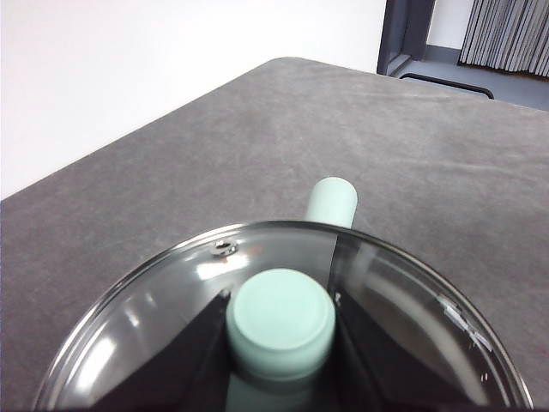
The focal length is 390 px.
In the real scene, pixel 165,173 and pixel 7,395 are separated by 27 cm, point to point.
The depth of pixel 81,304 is 33 cm.
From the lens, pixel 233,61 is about 70 cm away.
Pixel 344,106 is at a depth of 63 cm.
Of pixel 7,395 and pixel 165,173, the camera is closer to pixel 7,395.
